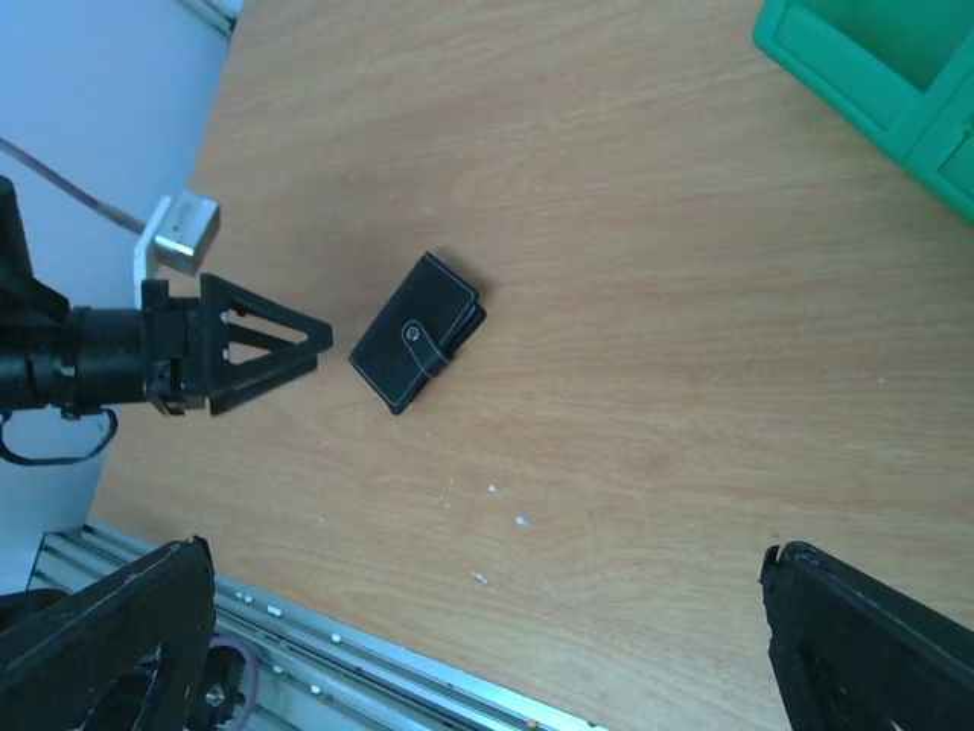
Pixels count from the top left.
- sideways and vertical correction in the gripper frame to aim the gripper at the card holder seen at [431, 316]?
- left by 0.040 meters; down by 0.086 meters
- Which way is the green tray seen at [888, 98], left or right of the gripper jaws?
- right
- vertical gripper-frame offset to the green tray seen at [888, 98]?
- up by 0.062 meters
